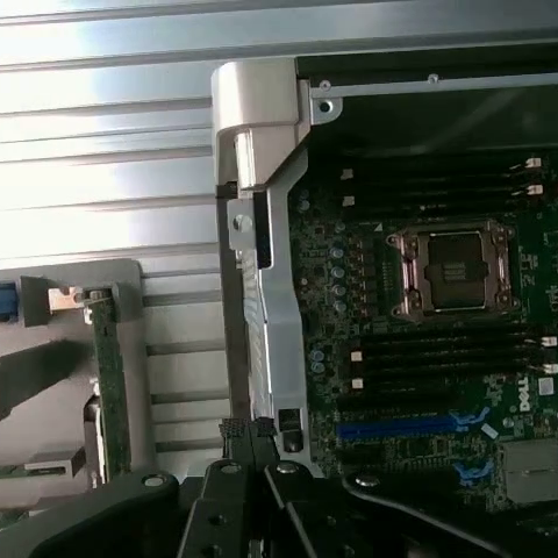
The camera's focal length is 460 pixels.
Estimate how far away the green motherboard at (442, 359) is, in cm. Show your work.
Real span ≈ 25.3 cm
Edges: (442, 158), (442, 481)
Span in the image = 481 - 158 = 323 px
Depth = focal length · real span / span in the image = 460 · 25.3 / 323 = 36.0 cm
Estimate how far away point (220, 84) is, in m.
0.211
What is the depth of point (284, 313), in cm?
20.8
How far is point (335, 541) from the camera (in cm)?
7.6
